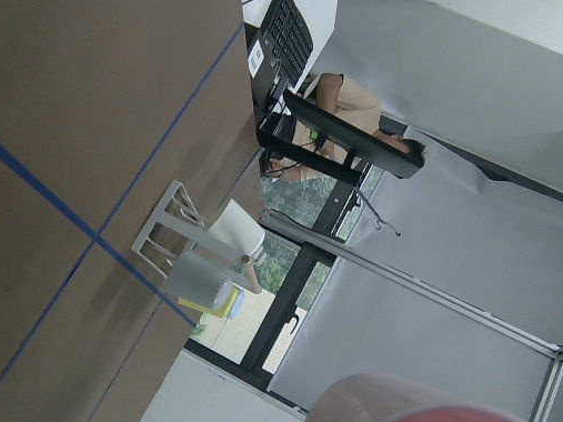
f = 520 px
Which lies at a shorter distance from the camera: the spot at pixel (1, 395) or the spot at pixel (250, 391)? the spot at pixel (1, 395)
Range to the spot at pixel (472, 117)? Depth: 2.746 m.
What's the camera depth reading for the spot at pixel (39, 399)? The camera is 0.724 m from the spot at pixel (39, 399).
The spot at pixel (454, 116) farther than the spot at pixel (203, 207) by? Roughly 1.787 m.
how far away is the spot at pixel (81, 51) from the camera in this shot The depth is 0.488 m.
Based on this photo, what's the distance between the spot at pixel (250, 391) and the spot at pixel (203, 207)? About 1.586 m apart.
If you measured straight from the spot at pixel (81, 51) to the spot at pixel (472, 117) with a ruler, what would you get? approx 2.572 m
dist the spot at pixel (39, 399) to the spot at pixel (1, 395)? Around 0.110 m, point to point.
